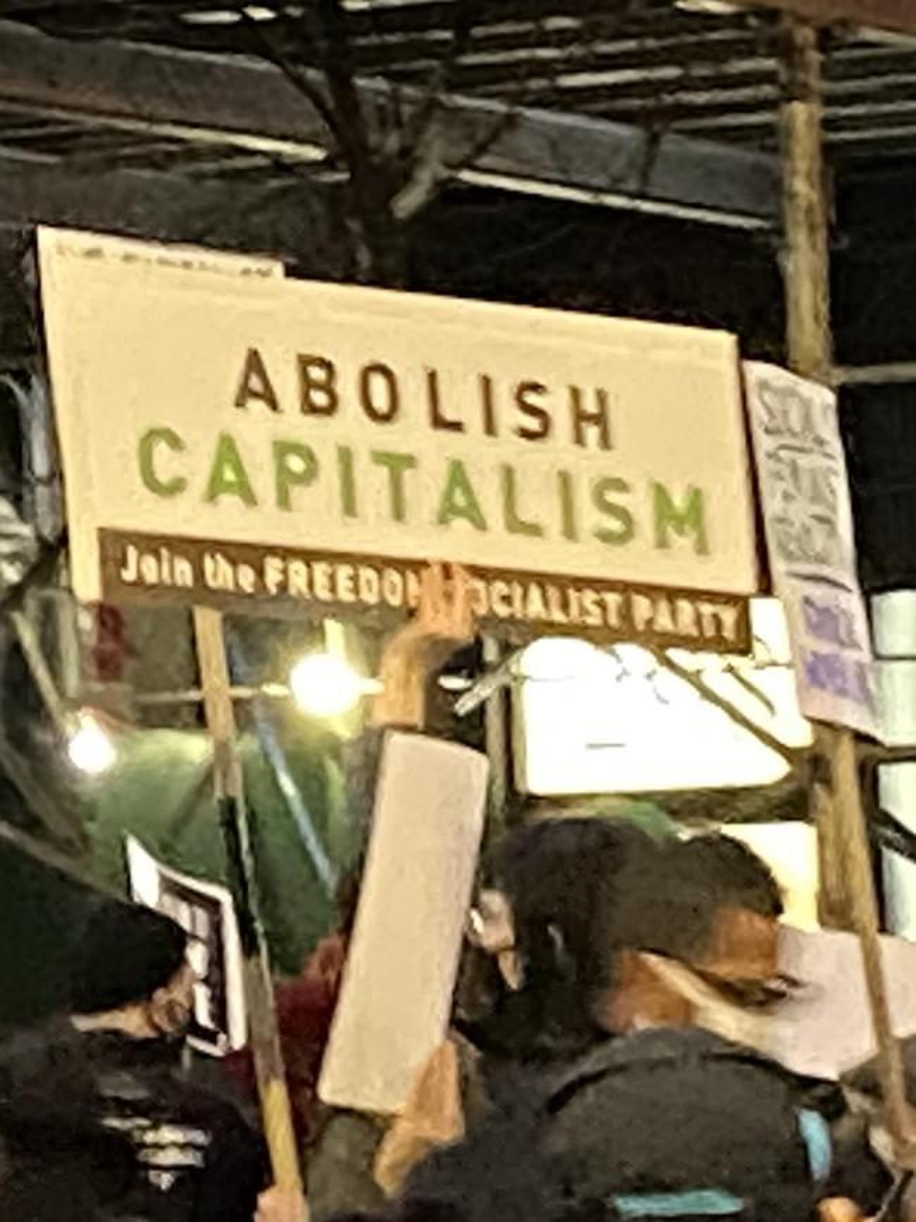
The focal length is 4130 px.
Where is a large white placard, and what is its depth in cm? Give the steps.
Location: (395, 448)
Opposite edges: (57, 398), (750, 505)
Span in pixels = √((750 - 57)² + (505 - 398)²) = 701 px
Physical span ≈ 79.2 cm
Distance from the camera = focal length × physical span / span in pixels = 4130 × 79.2 / 701 = 466.6 cm
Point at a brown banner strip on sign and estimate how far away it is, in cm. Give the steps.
Location: (398, 592)
Opposite edges: (104, 564), (747, 626)
Span in pixels = √((747 - 104)² + (626 - 564)²) = 646 px
Physical span ≈ 72.5 cm
Distance from the camera = focal length × physical span / span in pixels = 4130 × 72.5 / 646 = 463.5 cm
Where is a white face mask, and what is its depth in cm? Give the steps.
Location: (715, 1007)
Opposite edges: (643, 956), (771, 1046)
Span in pixels = √((771 - 643)² + (1046 - 956)²) = 156 px
Physical span ≈ 18.2 cm
Distance from the camera = focal length × physical span / span in pixels = 4130 × 18.2 / 156 = 481.8 cm
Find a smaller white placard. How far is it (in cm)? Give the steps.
Location: (406, 922)
Opposite edges: (367, 1111), (443, 742)
Span in pixels = √((443 - 367)² + (1111 - 742)²) = 377 px
Physical span ≈ 42.0 cm
Distance from the camera = focal length × physical span / span in pixels = 4130 × 42.0 / 377 = 460.1 cm
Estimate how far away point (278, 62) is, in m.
4.773
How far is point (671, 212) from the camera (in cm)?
501.2
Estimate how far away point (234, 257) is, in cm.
463.9
